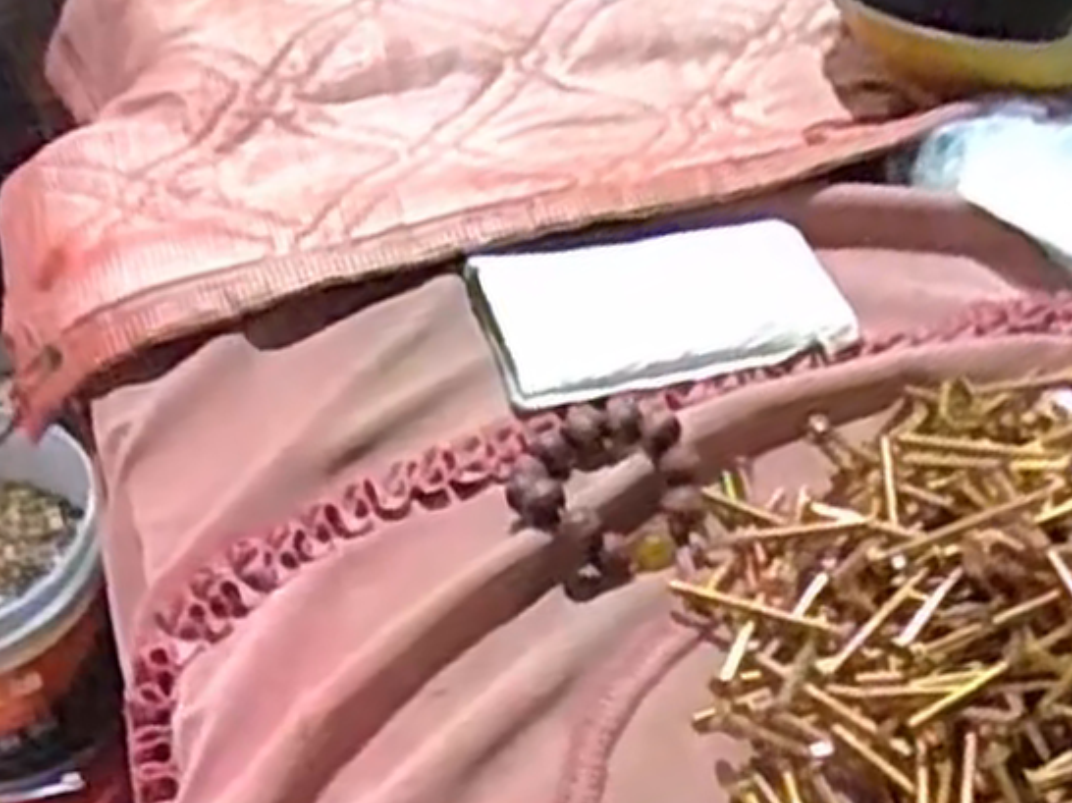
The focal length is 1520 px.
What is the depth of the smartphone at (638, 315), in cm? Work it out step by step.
Edges: (490, 337), (837, 286)
Physical size across the view ≈ 15.9 cm
Size in pixels = √((837 − 490)² + (337 − 286)²) = 351 px
Depth = focal length × physical size / size in pixels = 1520 × 15.9 / 351 = 68.9 cm
